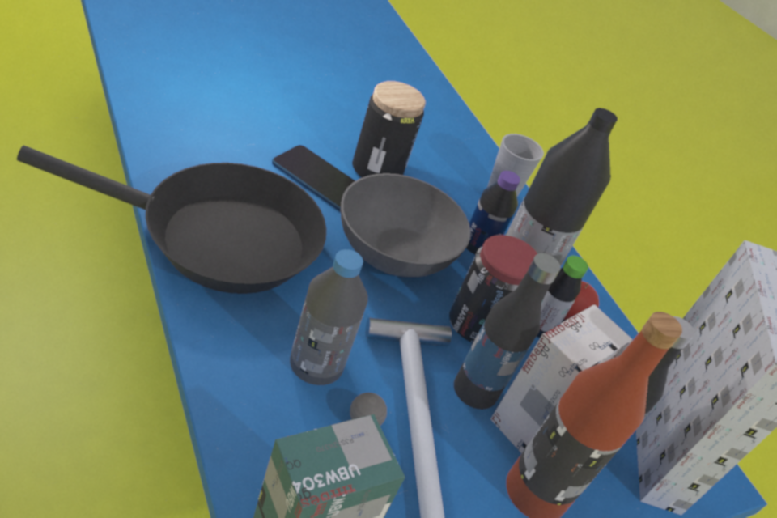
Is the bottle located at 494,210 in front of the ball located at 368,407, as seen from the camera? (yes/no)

no

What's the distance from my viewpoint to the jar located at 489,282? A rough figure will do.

around 93 centimeters

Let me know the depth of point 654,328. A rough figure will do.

around 66 centimeters

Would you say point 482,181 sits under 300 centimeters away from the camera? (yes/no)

yes

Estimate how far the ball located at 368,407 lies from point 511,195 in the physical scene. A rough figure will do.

around 41 centimeters

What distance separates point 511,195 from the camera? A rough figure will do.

around 108 centimeters

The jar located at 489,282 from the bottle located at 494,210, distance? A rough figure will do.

around 18 centimeters

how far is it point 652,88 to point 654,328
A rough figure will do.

around 282 centimeters

